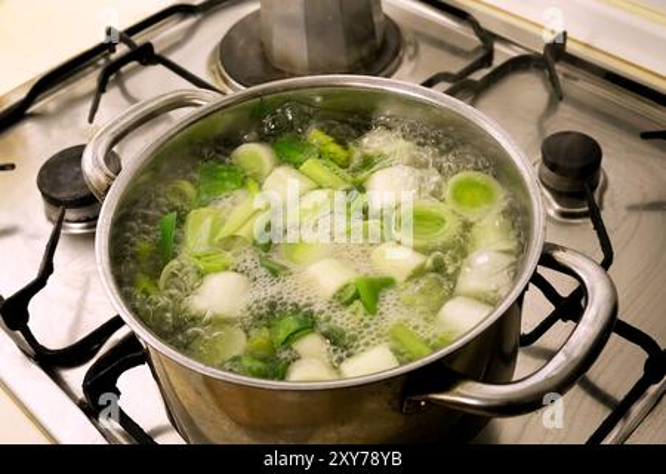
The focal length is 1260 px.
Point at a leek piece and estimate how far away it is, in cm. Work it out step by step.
Location: (431, 227)
Opposite edges: (395, 230), (461, 225)
Span in pixels = sqrt((461 - 395)^2 + (230 - 225)^2) = 66 px
True span: about 3.4 cm
Depth = focal length * true span / span in pixels = 1260 * 3.4 / 66 = 64.9 cm
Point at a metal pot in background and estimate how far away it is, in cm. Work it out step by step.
Location: (385, 391)
Opposite edges: (88, 182), (580, 374)
Span in pixels = sqrt((580 - 88)^2 + (374 - 182)^2) = 528 px
True span: about 24.4 cm
Depth = focal length * true span / span in pixels = 1260 * 24.4 / 528 = 58.2 cm
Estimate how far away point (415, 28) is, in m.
0.890
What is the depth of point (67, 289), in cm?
73.4
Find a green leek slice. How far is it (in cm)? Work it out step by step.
Location: (474, 194)
Opposite edges: (447, 191), (502, 197)
Span in pixels = sqrt((502 - 447)^2 + (197 - 191)^2) = 55 px
True span: about 2.9 cm
Depth = focal length * true span / span in pixels = 1260 * 2.9 / 55 = 66.4 cm
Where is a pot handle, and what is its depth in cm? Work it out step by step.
Location: (558, 363)
Opposite edges: (474, 414), (611, 283)
Span in pixels = sqrt((611 - 474)^2 + (414 - 283)^2) = 190 px
True span: about 8.4 cm
Depth = focal length * true span / span in pixels = 1260 * 8.4 / 190 = 55.7 cm
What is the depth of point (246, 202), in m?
0.689
